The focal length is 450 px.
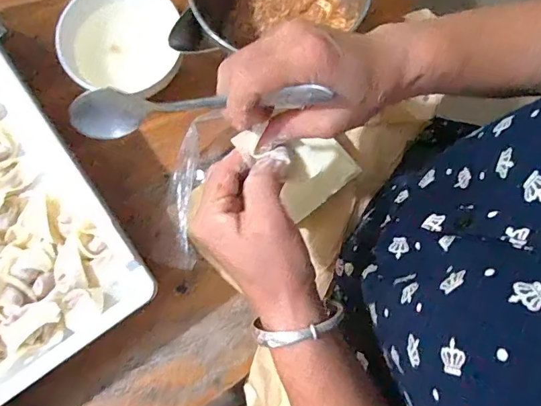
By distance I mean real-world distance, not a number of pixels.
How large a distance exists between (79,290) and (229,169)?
0.181m

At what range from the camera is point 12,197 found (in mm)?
425

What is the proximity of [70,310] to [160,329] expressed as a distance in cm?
8.5

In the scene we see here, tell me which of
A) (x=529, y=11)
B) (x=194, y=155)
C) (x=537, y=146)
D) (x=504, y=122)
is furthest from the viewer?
(x=194, y=155)

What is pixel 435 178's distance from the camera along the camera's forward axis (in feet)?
1.070

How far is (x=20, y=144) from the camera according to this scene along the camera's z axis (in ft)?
1.414

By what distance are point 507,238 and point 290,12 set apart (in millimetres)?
309

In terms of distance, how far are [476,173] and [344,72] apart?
0.358 ft

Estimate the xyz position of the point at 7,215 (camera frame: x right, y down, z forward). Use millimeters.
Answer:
(-250, 12, 419)

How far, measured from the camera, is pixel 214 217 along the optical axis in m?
0.276

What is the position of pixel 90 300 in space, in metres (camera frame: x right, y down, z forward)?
(-0.148, 0.080, 0.367)

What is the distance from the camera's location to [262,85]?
238 mm

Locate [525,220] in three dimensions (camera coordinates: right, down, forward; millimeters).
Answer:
(127, 9, 225)

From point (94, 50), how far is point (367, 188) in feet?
1.036

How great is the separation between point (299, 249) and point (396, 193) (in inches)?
6.46

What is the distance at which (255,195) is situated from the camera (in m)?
0.258

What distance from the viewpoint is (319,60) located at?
9.30 inches

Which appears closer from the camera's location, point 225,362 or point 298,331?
point 298,331

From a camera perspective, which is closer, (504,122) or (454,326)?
(454,326)

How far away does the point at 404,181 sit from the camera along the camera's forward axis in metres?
0.385

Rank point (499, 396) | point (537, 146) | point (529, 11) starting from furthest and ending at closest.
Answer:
1. point (529, 11)
2. point (537, 146)
3. point (499, 396)

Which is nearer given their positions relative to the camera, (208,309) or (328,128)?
(328,128)

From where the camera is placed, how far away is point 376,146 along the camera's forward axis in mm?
437
